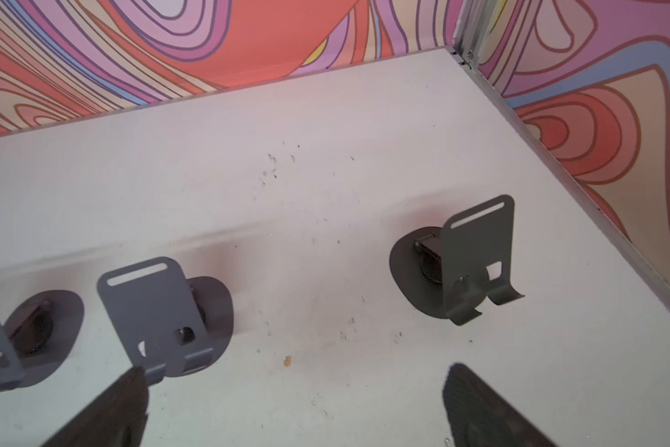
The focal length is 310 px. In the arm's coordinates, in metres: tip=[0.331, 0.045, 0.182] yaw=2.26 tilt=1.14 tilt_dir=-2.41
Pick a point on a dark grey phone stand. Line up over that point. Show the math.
Dark grey phone stand: pixel (449, 261)
Spot straight below the gripper: (319, 435)
Offset right in the image: about 0.098 m
Offset up in the image: about 0.089 m
Image right, in the arm's axes = (cos(yaw), sin(yaw)) = (cos(2.26), sin(2.26)) = (-0.636, 0.772)
Image up, in the arm's axes = (-sin(yaw), cos(yaw)) = (-0.772, -0.636)
Move = offset right * image right + offset up * image up = 0.098 * (-0.636, 0.772) + 0.089 * (-0.772, -0.636) = (-0.131, 0.019) m
Goal = tip + move = (0.331, 0.045) + (-0.131, 0.019) = (0.200, 0.064) m
Distance to move = sqrt((-0.131)^2 + 0.019^2) = 0.132 m
Already lined up (within 0.02 m)? 0.132 >= 0.02, so no
